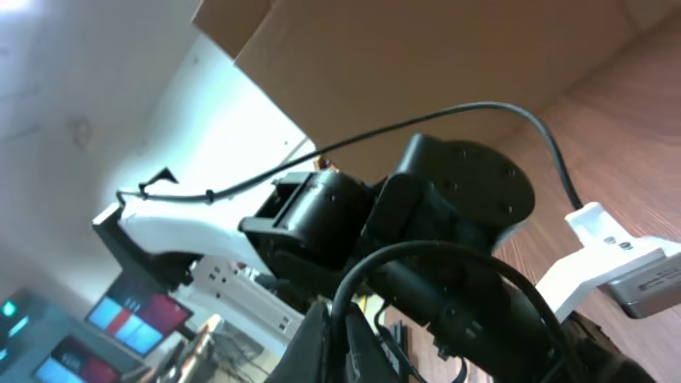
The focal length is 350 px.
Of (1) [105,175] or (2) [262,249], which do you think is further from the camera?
(1) [105,175]

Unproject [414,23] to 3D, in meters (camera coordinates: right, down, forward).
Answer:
(0.170, -0.366, 0.753)

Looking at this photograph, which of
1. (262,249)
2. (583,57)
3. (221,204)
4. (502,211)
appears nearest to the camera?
(502,211)

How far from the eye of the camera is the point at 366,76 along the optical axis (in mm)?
823

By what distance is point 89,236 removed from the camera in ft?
10.654

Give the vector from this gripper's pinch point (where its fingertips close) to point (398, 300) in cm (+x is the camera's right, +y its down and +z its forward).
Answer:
(3.9, 3.4, 12.2)

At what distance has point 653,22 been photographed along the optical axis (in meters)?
0.664

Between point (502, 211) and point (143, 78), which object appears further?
point (143, 78)

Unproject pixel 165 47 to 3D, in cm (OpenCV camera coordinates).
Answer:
(-118.8, -99.5, 237.2)

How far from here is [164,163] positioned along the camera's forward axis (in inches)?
109.44

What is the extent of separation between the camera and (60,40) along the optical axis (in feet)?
8.030

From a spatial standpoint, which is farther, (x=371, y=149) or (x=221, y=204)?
(x=371, y=149)

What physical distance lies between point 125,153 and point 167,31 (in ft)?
3.570

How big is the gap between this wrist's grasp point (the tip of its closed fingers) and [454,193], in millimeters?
94

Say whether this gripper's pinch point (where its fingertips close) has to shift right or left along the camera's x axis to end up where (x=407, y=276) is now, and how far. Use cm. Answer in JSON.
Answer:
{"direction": "right", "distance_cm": 4.3}

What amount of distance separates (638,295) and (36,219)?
4323 millimetres

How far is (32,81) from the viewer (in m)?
2.618

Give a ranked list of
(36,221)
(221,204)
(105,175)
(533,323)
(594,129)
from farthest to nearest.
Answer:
(36,221) → (105,175) → (594,129) → (221,204) → (533,323)

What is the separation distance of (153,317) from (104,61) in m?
1.953

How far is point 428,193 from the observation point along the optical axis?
0.555 ft

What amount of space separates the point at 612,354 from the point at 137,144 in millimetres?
3138

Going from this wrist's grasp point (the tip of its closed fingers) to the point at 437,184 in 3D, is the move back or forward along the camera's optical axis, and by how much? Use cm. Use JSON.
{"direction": "forward", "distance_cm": 7.0}

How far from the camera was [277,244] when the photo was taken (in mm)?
222

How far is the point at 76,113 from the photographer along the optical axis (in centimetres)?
269.9

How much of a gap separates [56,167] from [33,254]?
1194mm

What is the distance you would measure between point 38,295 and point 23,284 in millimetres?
195

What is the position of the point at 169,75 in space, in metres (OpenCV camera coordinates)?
(-1.199, -0.831, 2.458)
